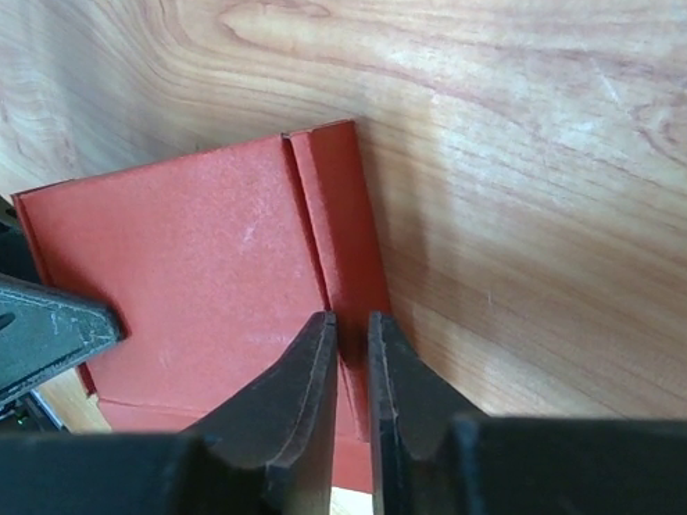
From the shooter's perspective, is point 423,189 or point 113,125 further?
point 113,125

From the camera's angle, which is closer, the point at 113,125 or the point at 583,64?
the point at 583,64

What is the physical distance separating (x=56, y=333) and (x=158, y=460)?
0.181m

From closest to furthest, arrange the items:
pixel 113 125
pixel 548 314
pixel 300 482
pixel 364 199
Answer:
pixel 300 482, pixel 548 314, pixel 364 199, pixel 113 125

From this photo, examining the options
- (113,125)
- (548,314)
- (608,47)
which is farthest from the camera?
(113,125)

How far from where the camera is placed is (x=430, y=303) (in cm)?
15.5

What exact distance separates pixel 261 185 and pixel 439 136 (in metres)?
0.044

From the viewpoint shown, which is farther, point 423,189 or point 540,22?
point 423,189

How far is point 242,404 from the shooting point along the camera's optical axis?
0.091 meters

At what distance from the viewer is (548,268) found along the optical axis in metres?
0.127

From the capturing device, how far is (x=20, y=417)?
1.756 feet

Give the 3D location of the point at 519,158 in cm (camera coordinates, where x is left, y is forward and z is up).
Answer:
(-3.7, 12.4, 2.1)

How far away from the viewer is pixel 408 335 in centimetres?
16.5

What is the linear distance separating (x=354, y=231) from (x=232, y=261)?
0.035m

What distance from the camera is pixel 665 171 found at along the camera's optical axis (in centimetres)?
10.4

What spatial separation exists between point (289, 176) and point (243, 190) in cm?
1.6

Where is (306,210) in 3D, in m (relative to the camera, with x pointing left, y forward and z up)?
(0.009, 0.143, 0.011)

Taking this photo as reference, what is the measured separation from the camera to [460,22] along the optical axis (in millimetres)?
124

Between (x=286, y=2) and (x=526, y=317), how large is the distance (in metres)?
0.102

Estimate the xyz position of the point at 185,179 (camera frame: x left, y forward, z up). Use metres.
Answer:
(0.042, 0.161, 0.021)

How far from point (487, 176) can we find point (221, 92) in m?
0.100

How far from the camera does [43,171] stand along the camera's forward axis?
338 mm

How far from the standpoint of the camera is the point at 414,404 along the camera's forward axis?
0.293 feet
